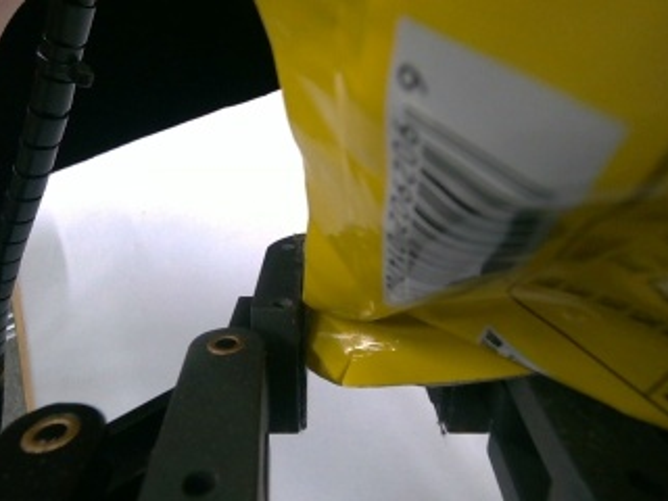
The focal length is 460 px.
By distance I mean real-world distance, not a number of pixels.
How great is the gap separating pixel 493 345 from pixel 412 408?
0.14 meters

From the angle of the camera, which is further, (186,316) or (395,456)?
(186,316)

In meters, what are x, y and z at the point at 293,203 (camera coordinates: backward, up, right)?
(-0.291, 0.030, -0.026)

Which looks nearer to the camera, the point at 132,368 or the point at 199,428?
the point at 199,428

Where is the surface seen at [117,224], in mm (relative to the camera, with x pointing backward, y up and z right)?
(-295, 17, -142)

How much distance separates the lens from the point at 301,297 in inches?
3.34

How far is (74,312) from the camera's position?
0.816ft

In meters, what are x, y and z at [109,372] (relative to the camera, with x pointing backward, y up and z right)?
(-0.221, -0.060, -0.111)

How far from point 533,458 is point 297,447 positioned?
0.452ft

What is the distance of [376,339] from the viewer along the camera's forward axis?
7.5 cm

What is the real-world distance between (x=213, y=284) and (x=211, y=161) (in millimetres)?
118

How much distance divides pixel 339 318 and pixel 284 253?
3.0 centimetres

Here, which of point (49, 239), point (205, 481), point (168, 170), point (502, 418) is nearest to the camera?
point (205, 481)

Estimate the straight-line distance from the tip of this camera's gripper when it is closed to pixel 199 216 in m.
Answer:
0.20

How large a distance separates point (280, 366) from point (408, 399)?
0.439ft

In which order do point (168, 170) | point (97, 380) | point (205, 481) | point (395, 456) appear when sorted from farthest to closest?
point (168, 170), point (97, 380), point (395, 456), point (205, 481)

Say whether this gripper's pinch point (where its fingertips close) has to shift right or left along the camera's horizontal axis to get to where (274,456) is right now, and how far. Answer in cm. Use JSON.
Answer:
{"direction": "left", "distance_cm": 3.1}

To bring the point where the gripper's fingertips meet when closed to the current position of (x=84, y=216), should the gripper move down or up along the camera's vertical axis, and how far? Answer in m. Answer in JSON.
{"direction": "up", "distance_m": 0.030}

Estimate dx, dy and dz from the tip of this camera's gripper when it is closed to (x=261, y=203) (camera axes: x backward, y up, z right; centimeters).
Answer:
(-18.2, 3.7, -5.3)

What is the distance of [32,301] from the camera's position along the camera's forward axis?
258 millimetres

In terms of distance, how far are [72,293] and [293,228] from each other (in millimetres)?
134

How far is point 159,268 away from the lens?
0.27 meters

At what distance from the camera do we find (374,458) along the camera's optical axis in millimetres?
183

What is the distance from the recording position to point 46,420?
0.06m

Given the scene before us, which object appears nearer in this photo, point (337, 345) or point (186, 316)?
point (337, 345)

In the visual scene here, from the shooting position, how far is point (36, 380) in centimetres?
22.2

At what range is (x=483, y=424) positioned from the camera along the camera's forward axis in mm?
81
